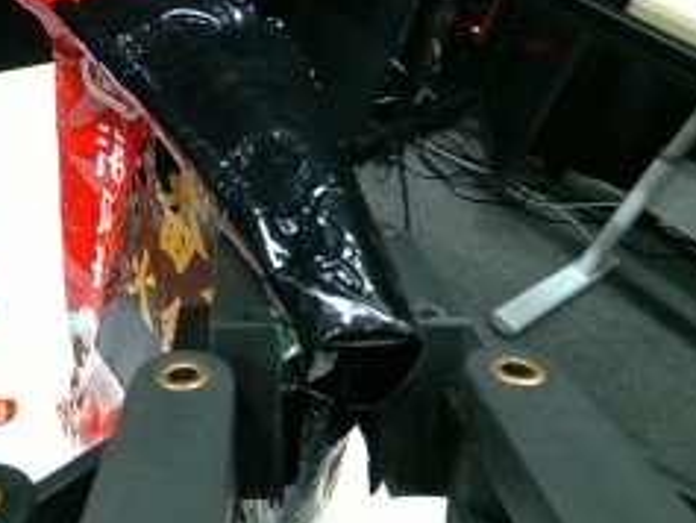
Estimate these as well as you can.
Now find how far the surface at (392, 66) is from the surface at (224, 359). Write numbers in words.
six feet

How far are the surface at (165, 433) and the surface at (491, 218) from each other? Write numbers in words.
six feet

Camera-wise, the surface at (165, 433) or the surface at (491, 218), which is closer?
the surface at (165, 433)

